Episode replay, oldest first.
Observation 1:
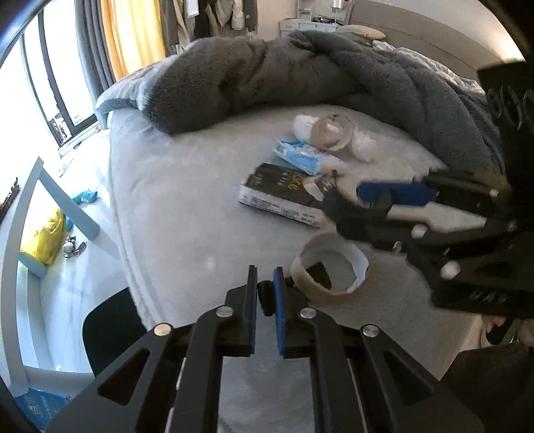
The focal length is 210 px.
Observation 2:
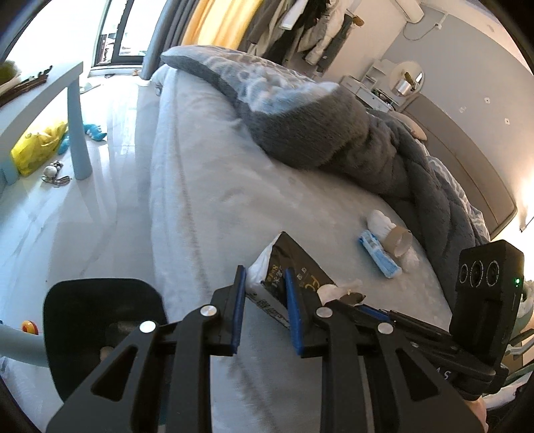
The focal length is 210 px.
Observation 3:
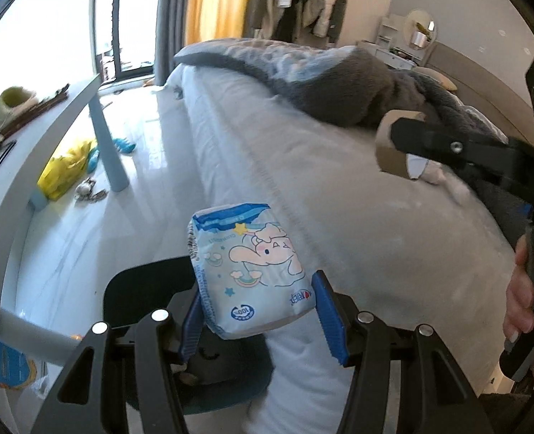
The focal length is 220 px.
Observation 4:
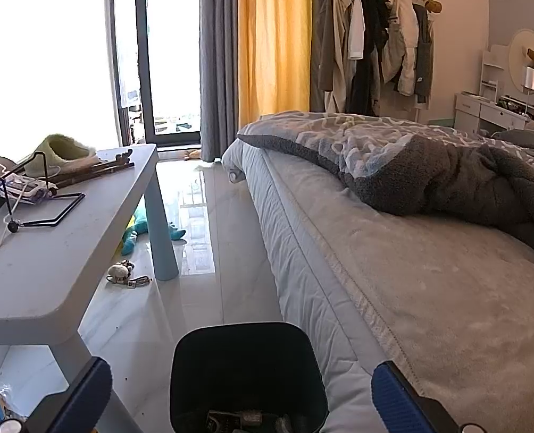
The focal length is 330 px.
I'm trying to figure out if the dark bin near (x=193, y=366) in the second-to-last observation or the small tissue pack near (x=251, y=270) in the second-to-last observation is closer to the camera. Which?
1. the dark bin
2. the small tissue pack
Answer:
2
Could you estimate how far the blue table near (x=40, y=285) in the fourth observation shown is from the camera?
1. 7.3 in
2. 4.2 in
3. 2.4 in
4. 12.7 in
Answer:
4
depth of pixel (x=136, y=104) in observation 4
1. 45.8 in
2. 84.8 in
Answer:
2
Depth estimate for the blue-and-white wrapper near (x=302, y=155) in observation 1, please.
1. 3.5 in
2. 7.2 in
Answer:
2
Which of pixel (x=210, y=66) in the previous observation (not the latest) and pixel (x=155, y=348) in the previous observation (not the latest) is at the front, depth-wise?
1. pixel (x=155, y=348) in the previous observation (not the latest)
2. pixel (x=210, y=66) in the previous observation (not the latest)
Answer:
1
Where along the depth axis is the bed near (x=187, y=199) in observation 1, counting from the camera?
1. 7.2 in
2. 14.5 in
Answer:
1
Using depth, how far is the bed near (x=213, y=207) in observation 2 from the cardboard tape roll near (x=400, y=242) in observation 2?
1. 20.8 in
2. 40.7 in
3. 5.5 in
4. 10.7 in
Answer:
4
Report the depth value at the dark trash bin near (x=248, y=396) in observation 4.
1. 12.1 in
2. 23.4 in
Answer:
2
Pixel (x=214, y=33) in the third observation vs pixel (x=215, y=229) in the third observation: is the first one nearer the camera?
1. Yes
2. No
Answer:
2
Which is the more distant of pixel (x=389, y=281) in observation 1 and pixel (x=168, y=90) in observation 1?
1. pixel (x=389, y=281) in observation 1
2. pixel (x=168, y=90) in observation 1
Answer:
2
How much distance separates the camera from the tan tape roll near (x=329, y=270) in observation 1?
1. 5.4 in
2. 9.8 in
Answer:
1
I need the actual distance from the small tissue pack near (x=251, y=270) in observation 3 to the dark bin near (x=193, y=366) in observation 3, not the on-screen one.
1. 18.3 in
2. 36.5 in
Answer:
1
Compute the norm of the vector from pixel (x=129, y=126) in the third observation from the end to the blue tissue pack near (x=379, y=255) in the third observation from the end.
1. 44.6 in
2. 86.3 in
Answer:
1
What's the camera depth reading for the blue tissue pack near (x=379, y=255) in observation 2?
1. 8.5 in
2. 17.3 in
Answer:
1
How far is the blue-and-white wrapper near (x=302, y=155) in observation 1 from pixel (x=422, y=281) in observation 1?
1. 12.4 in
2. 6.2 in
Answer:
2
